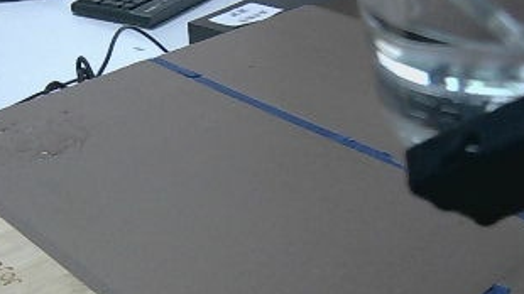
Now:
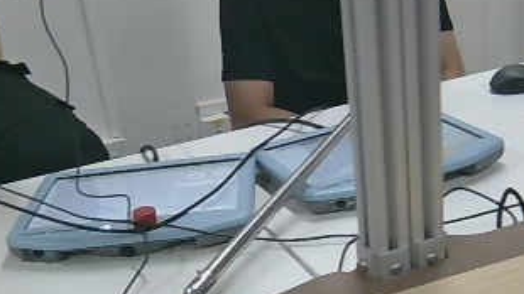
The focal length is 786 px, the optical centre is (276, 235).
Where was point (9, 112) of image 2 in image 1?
out of view
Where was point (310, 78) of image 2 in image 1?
out of view
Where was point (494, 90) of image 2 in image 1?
out of view
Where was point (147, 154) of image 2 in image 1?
out of view
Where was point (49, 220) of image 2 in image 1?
out of view
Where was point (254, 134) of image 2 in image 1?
out of view
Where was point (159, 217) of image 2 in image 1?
out of view
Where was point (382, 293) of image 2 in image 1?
out of view
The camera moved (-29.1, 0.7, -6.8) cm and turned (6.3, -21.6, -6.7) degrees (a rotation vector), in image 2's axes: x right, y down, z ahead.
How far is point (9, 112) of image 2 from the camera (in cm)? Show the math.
Same point in image 1: out of view, so can't triangulate
Estimated depth: about 131.5 cm
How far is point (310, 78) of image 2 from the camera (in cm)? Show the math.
Same point in image 1: out of view, so can't triangulate
Estimated depth: about 154.3 cm
